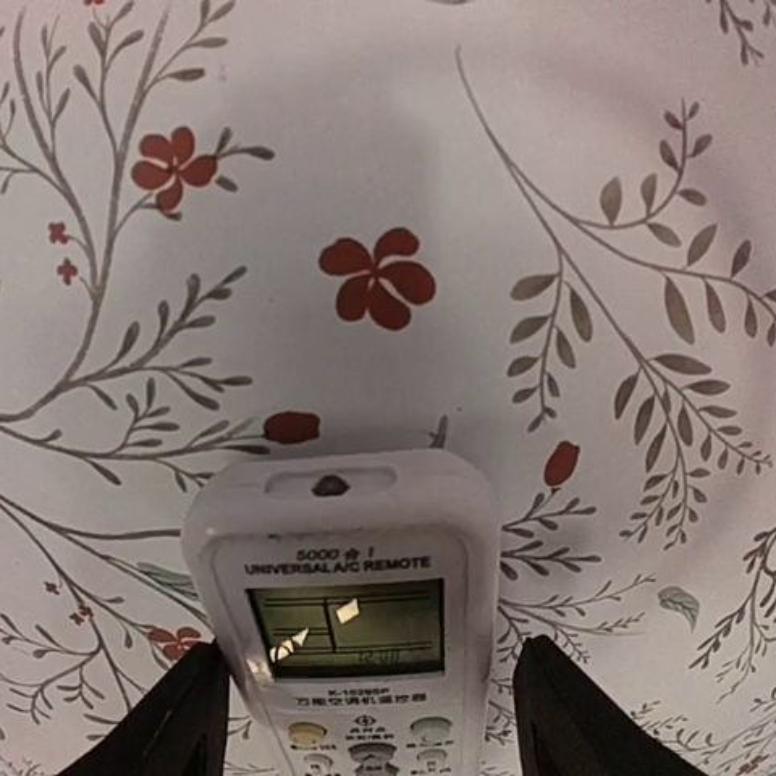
what correction lines the end effector up with the white remote control? horizontal and vertical
=> 0.2 in to the left, 1.1 in up.
